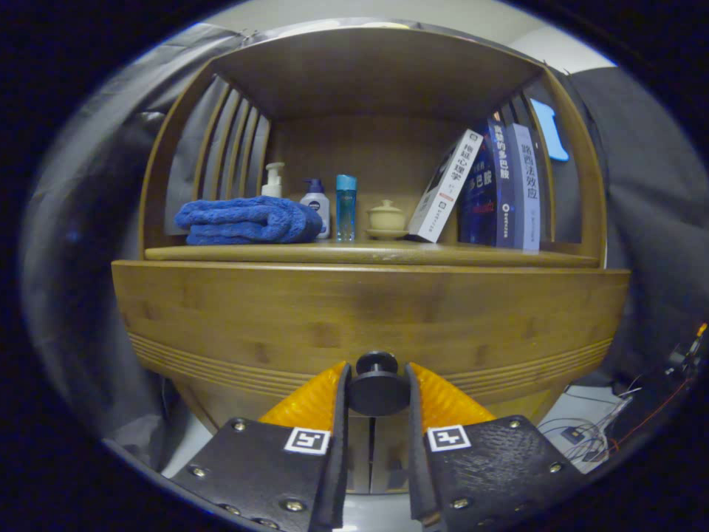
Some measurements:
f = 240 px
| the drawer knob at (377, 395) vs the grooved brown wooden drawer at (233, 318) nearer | The drawer knob. |
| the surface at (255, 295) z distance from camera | 16 cm. |
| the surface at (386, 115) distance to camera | 51 cm. |
